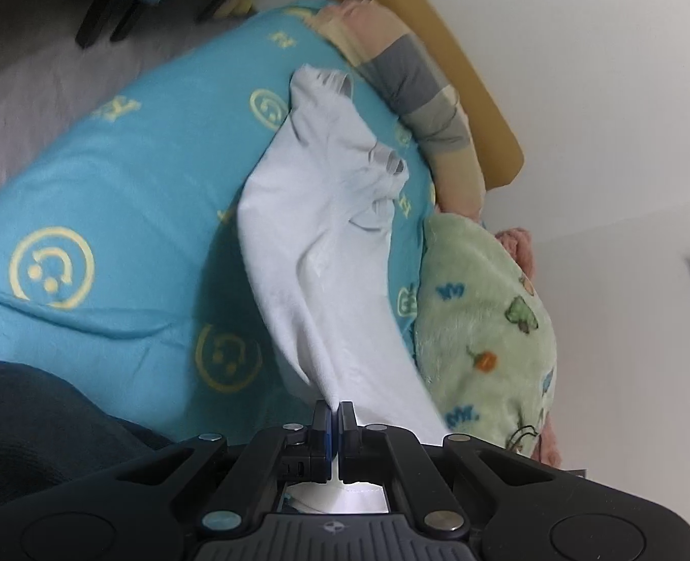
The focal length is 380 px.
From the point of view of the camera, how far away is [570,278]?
124.2 cm

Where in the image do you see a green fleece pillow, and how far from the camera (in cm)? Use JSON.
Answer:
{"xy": [489, 332], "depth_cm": 65.5}

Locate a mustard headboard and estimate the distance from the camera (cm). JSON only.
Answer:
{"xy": [470, 74], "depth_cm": 102.7}

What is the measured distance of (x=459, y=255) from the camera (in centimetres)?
69.8

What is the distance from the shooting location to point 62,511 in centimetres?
4.5

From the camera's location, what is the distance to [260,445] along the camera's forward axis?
0.283 ft

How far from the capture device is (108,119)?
312 mm

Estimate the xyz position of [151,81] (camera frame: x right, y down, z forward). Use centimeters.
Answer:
(-23.2, -24.9, 37.0)

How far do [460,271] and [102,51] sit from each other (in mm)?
1007

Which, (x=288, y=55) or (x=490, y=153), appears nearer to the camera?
(x=288, y=55)

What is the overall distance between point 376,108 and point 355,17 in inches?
8.93

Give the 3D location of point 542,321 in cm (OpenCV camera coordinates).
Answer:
(40.6, 7.8, 69.8)

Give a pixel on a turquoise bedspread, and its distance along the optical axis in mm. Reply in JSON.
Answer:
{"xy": [118, 179], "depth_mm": 300}

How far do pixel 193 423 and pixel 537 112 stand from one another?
1339mm

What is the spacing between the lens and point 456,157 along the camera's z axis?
88.2 cm

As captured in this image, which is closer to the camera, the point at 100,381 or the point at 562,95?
the point at 100,381

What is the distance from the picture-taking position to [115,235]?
0.933 ft

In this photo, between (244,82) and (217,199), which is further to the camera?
(244,82)

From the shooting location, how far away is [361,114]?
0.705m

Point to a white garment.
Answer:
[311,230]

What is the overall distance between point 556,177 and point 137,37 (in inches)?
57.59
